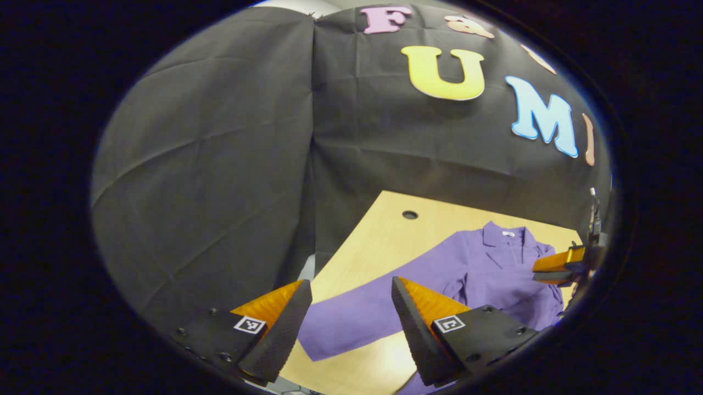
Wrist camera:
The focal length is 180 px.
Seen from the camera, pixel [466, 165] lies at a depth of 0.57 m.
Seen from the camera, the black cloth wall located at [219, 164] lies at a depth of 0.49 m.
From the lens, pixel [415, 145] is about 0.65 m away.
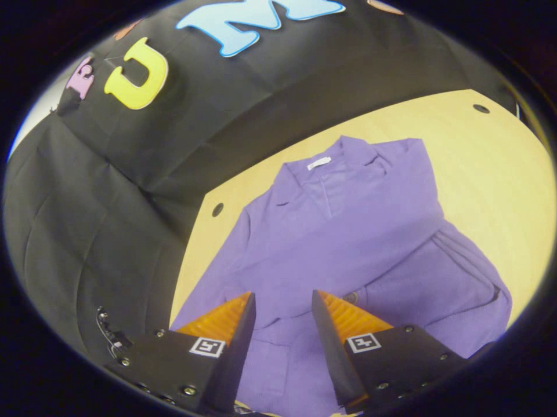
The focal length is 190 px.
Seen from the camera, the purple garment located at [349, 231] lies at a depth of 0.24 m.
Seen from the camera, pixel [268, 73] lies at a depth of 0.34 m.
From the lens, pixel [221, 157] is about 0.61 m away.
